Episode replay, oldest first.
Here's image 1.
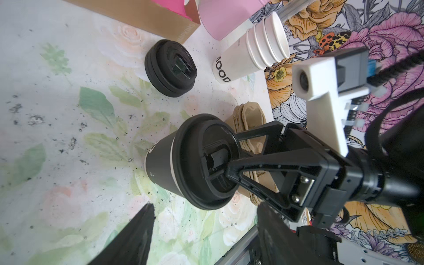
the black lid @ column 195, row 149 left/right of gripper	Left.
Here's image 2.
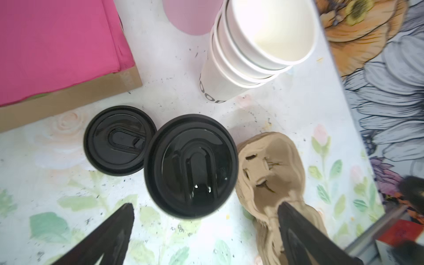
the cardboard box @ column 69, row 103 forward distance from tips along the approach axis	5 in.
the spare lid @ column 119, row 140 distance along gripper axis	4 in.
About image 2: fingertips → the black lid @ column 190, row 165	2 in.
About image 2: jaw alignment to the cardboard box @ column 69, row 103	Left: 7 in; up: 1 in.
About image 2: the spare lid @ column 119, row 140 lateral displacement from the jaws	Left: 4 in.
